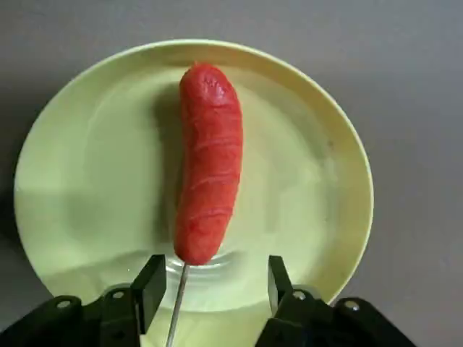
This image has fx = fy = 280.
Which side of the image centre has room free of the round yellow plate seen at x=98, y=171, left or right? right
Which direction, right or left, would you tug the round yellow plate seen at x=98, y=171 to get it nearer the middle of the image? right
